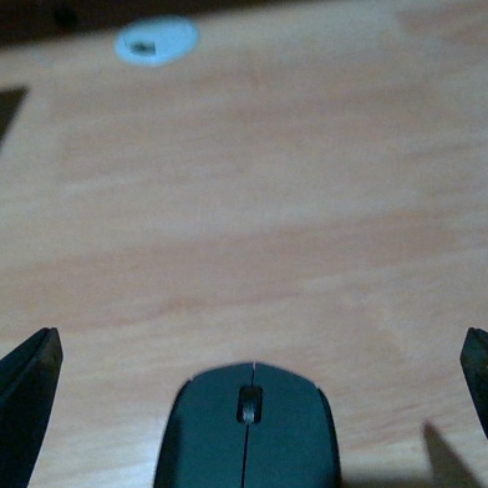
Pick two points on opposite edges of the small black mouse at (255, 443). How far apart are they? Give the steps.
Actual size ≈ 5.8 cm
Edges: (162, 443), (336, 443)
Size in the image = 336 - 162 = 174 px
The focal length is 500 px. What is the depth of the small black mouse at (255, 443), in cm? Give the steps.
Distance = focal length · actual size / size in the image = 500 · 5.8 / 174 = 16.7 cm
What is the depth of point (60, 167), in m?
0.299
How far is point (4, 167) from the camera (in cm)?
30.5
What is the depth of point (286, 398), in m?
0.173
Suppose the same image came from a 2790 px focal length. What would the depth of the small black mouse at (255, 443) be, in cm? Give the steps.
Distance = focal length · actual size / size in the image = 2790 · 5.8 / 174 = 93.0 cm
